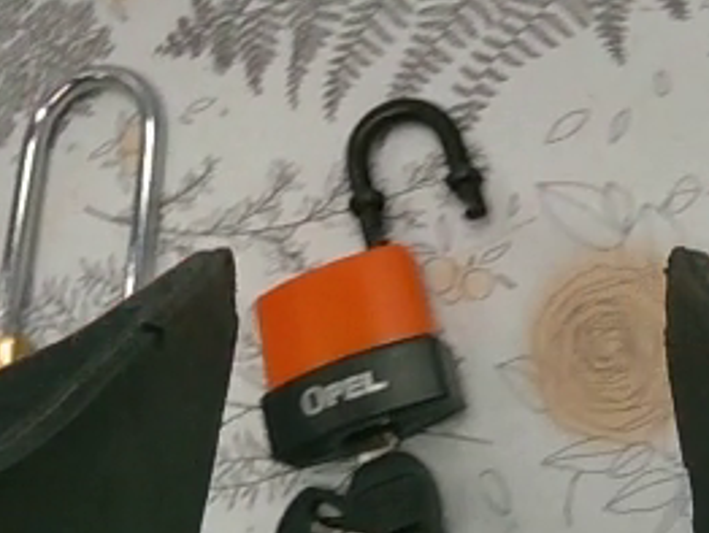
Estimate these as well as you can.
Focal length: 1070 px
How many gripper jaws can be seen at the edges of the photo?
Two gripper jaws can be seen.
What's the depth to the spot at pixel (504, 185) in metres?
Close to 0.269 m.
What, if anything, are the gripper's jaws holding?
The gripper isn't holding anything; its jaws are open.
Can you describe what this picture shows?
An open orange and black padlock with keys in it lies on a pale surface patterned with ferns and flowers, with a silver shackle to the left and two dark gripper jaws at the edges.
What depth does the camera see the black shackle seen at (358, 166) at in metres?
The black shackle seen at (358, 166) sits about 0.277 m away.
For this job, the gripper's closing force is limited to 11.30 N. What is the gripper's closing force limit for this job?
The closing force limit is 11.30 N.
